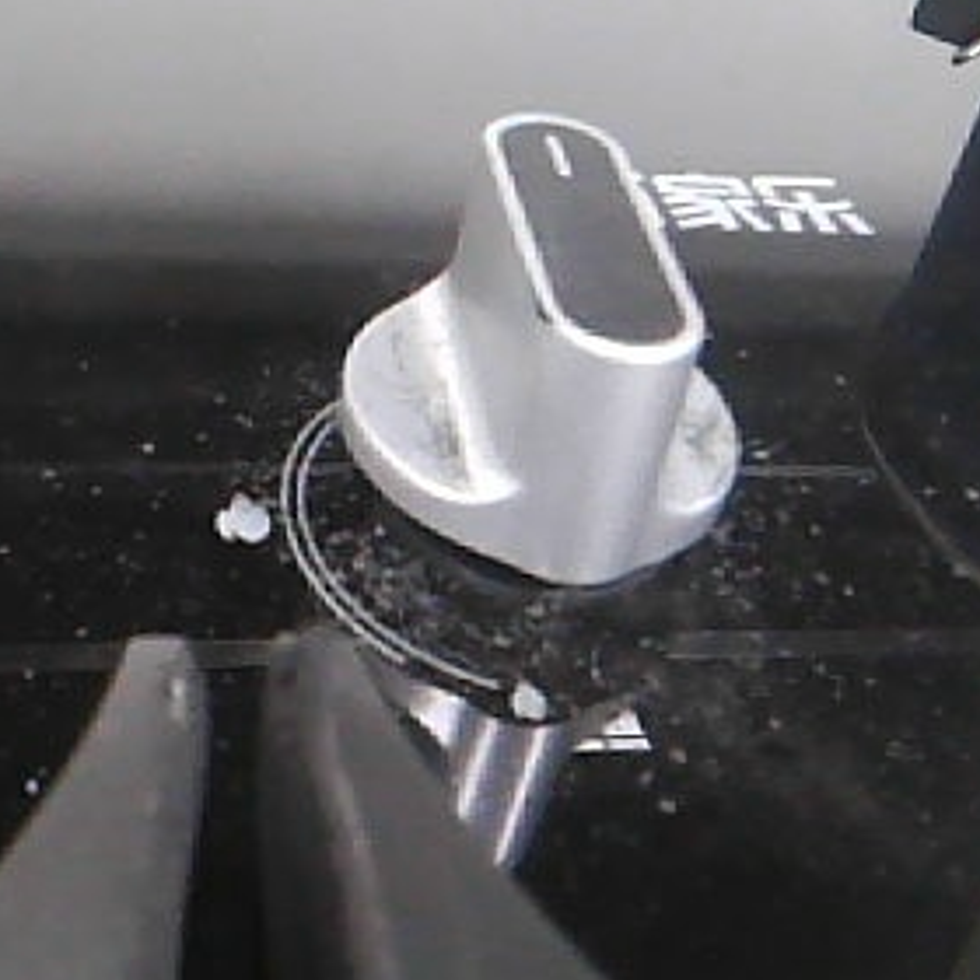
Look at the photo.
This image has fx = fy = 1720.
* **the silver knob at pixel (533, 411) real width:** 36 millimeters.
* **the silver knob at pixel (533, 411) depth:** 162 millimeters.
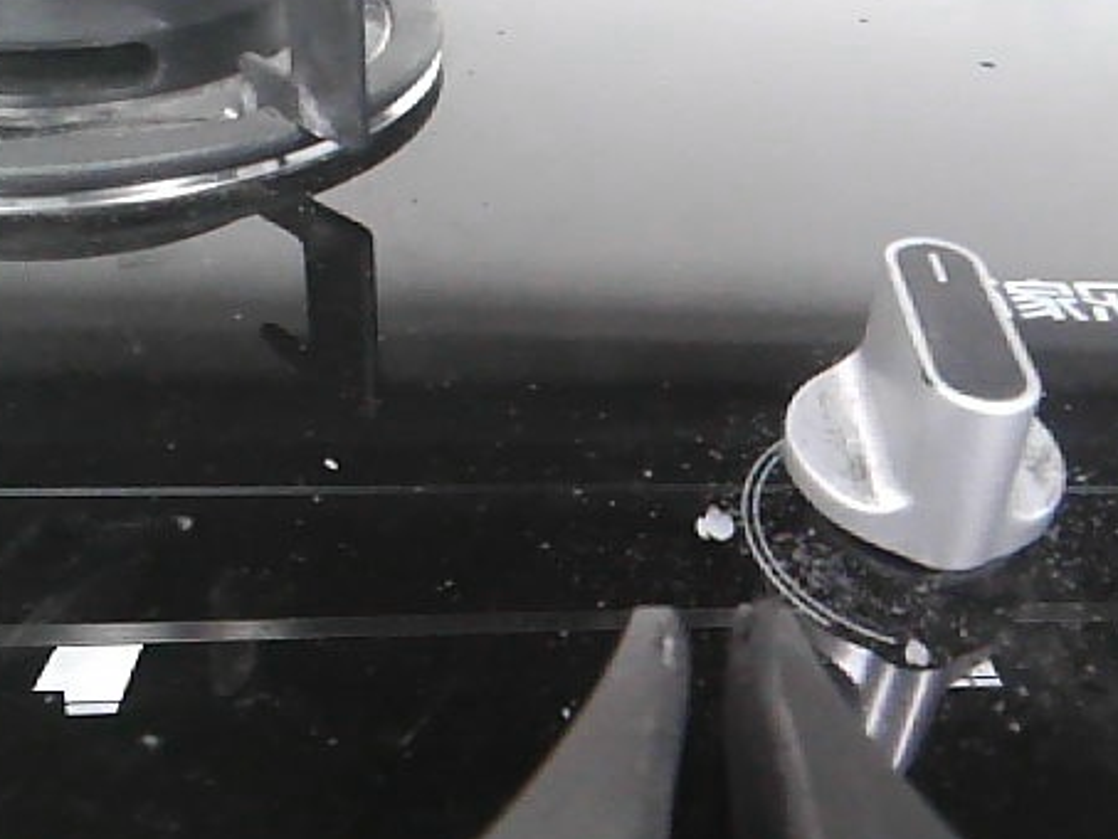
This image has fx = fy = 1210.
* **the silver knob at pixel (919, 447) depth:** 162 millimeters.
